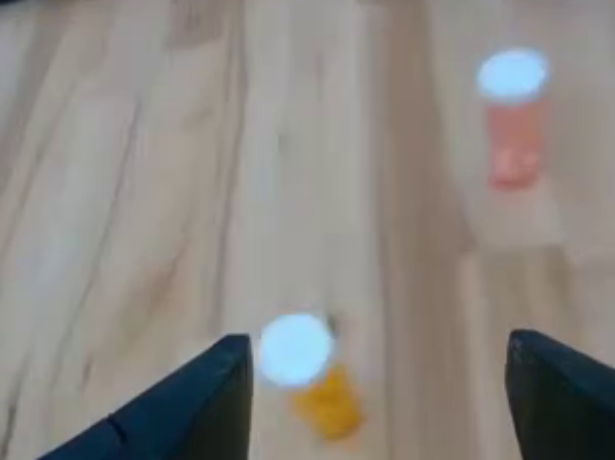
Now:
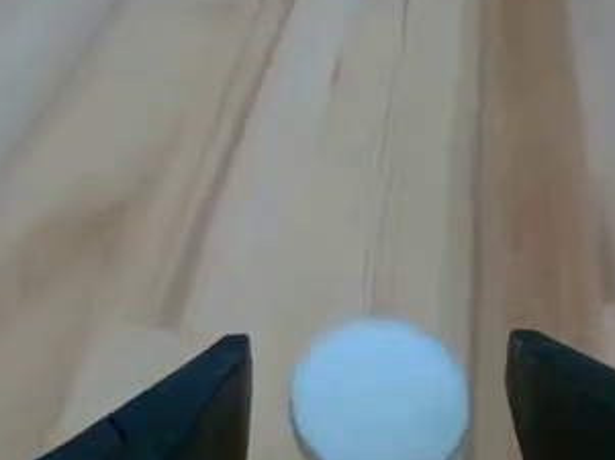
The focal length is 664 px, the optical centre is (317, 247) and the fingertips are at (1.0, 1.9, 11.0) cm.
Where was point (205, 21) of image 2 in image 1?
[191, 128]
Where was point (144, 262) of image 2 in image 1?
[191, 304]
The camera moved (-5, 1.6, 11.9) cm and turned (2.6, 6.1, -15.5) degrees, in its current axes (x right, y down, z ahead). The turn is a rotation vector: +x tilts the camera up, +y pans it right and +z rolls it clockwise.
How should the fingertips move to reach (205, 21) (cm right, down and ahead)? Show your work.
Same point in image 1: (191, 128)
Lens distortion: small
With the camera's turn undone = (191, 128) rotated by (-2.6, -6.1, 15.5) degrees = (152, 117)
Disparity in y = 117 - 21 = 96 px
Pixels from centre = 117 - 247 = -130 px
Depth = (focal length * move down - pixels from centre * move ahead) / disparity = (664 * 1.6 - (-130) * 11.9) / 96 = (1062.4 - (-1547)) / 96 = 2609.4 / 96 = 27.2 cm
Right of the camera = (x - centre x) * depth / focal length = (205 - 317) * 27.2 / 664 = -4.6 cm
Down from the camera = (y - centre y) * depth / focal length = (21 - 247) * 27.2 / 664 = -9.3 cm
Offset = (right, down, depth) - fingertips = (-4.6, -9.3, 27.2) - (1.0, 1.9, 11.0) = (-5.6, -11.2, 16.2) cm
Would closing now pinch that exact spot? no
